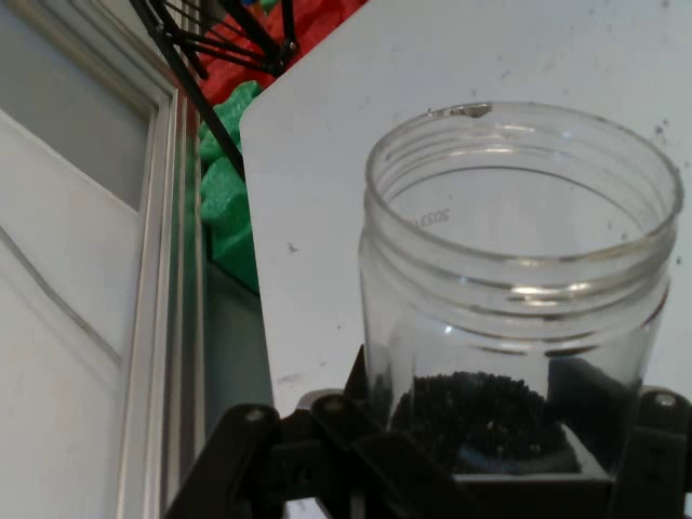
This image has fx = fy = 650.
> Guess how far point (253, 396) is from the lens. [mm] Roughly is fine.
About 809 mm
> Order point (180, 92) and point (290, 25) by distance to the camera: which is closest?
Point (290, 25)
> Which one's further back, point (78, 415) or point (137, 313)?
Point (137, 313)
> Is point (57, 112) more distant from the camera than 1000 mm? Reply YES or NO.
NO
